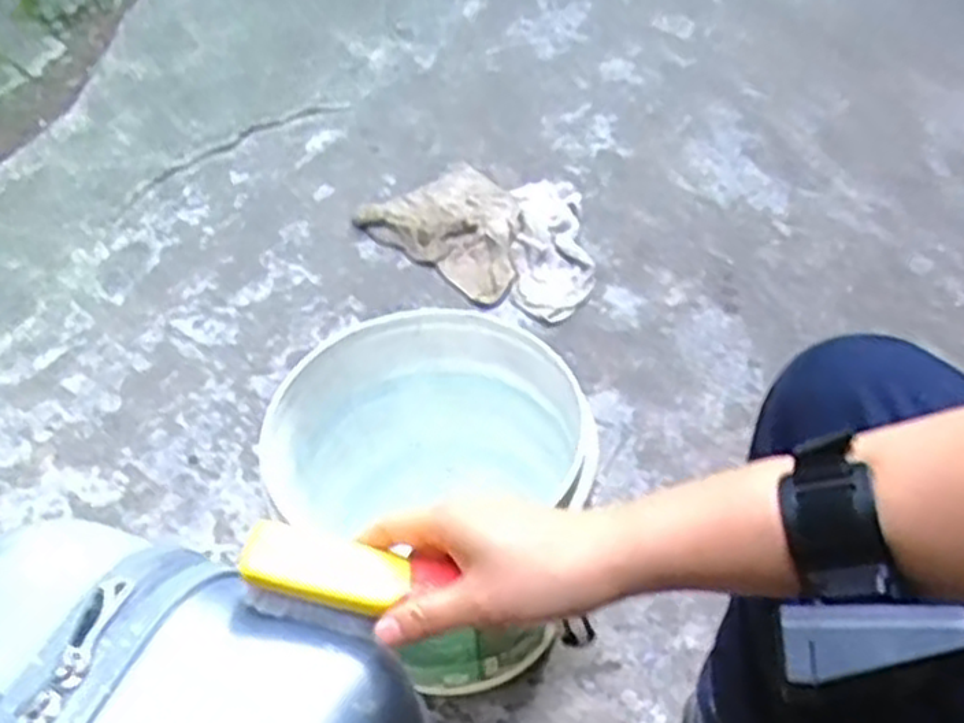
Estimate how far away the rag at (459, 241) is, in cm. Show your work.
Opposite edges: (352, 215), (595, 276)
Physical span ≈ 34.0 cm
Apparent span = √((595 − 352)² + (276 − 215)²) = 251 px
Focal length ≈ 940 px
Depth = focal length × physical span ÷ apparent span = 940 × 34.0 ÷ 251 = 127.3 cm
